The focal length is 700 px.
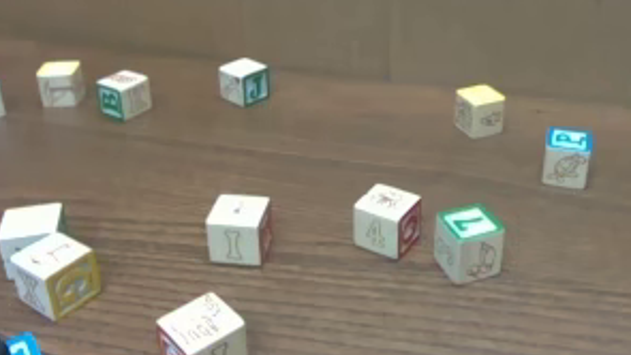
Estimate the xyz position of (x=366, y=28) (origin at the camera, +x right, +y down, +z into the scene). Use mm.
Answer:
(48, -136, 624)

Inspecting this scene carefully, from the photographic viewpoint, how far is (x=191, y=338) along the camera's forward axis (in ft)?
1.06

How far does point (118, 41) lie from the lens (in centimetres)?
73.7

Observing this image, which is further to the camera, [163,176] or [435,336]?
[163,176]

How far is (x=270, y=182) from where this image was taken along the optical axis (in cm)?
49.0

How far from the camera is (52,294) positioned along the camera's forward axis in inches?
14.61

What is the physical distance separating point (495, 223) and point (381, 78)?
286mm

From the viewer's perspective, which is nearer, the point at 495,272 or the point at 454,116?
the point at 495,272

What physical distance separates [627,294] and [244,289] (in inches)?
8.30

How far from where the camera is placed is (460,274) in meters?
0.39

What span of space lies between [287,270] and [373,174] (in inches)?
4.66

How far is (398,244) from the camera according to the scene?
0.41 meters

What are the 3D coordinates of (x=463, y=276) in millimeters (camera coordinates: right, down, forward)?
(83, 55, 387)

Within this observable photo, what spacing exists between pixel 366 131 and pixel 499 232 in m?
0.19

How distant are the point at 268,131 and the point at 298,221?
12.9 cm

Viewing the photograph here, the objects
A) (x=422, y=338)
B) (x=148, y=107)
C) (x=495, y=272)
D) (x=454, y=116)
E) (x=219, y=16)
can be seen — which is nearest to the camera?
(x=422, y=338)

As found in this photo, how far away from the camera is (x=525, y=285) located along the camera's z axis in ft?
1.27

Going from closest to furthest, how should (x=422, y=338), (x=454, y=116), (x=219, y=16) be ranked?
(x=422, y=338)
(x=454, y=116)
(x=219, y=16)

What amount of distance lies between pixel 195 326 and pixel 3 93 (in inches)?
16.04

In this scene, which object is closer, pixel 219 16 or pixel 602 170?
pixel 602 170

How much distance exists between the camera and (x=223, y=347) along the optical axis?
328 mm

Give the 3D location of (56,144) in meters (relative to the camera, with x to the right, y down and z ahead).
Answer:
(-0.197, -0.026, 0.550)

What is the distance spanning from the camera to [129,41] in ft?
2.40
